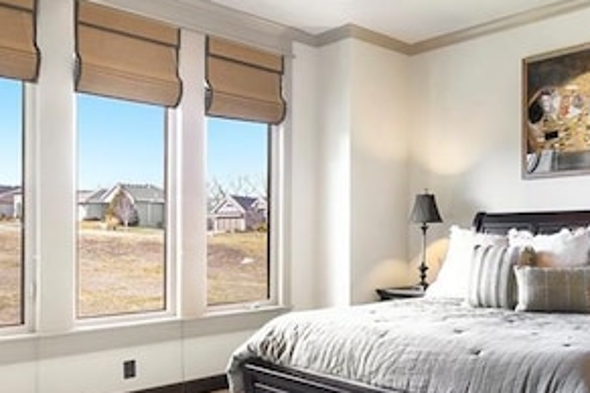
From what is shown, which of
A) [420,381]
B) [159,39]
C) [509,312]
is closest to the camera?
[420,381]

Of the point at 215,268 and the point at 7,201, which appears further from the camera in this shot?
the point at 215,268

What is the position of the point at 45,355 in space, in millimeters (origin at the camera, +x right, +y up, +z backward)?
(-1466, -987, -3949)

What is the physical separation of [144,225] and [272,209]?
1.04 metres

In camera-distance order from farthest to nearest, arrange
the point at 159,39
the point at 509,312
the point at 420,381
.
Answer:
the point at 159,39
the point at 509,312
the point at 420,381

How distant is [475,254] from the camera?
3.40 m

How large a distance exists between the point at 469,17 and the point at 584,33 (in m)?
0.93

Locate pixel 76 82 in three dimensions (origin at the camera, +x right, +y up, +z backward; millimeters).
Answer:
(-1304, 693, -4163)

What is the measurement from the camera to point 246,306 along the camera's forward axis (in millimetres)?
4850

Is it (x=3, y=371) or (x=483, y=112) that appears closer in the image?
(x=3, y=371)

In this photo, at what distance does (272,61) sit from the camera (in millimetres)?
5058

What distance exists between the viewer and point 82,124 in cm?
427

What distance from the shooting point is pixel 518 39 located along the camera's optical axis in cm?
451

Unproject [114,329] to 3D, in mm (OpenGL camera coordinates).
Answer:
(-1142, -892, -4195)

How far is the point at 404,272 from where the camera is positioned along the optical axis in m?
5.24

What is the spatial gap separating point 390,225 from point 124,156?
84.7 inches

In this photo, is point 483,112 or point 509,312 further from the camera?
point 483,112

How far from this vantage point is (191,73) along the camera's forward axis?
184 inches

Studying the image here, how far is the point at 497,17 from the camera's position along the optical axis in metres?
4.55

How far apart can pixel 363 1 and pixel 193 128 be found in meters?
1.55

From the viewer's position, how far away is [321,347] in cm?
278

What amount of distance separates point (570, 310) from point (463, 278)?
0.86 m

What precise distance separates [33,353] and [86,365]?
12.7 inches
